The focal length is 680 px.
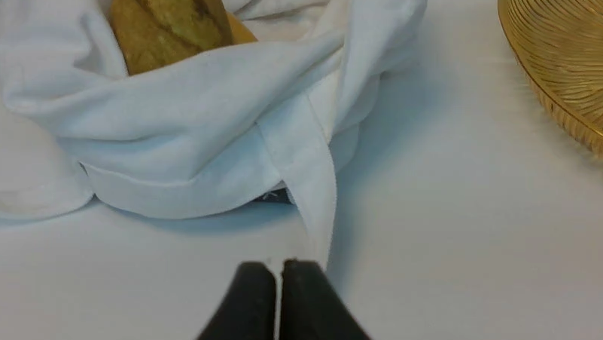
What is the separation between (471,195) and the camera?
12.65 inches

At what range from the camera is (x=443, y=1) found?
1.450 ft

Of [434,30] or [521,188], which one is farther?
[434,30]

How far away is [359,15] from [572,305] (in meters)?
0.143

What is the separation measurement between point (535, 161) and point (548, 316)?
0.292 feet

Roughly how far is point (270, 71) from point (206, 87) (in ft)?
0.085

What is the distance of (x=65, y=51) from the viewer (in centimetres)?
24.8

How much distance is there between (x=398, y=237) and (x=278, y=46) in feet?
0.332

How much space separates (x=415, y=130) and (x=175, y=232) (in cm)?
13.3

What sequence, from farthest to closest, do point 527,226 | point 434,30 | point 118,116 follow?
point 434,30
point 527,226
point 118,116

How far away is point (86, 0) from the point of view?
0.256 m

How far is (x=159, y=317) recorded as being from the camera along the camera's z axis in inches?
11.09

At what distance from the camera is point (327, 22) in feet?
0.935

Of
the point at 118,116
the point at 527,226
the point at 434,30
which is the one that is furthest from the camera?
the point at 434,30

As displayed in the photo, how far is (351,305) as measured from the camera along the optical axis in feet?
0.913

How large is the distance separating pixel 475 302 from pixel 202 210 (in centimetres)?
11.5

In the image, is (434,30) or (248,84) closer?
(248,84)

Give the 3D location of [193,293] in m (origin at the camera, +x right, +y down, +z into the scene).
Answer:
(-0.046, 0.053, 0.290)

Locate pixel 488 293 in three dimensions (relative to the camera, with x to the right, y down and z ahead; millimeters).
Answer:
(75, 50, 283)

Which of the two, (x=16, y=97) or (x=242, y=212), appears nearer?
(x=16, y=97)

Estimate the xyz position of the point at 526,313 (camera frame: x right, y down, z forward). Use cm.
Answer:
(8.8, 5.6, 27.6)

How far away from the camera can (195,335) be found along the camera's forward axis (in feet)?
0.902

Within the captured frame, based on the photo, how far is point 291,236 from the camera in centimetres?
31.0
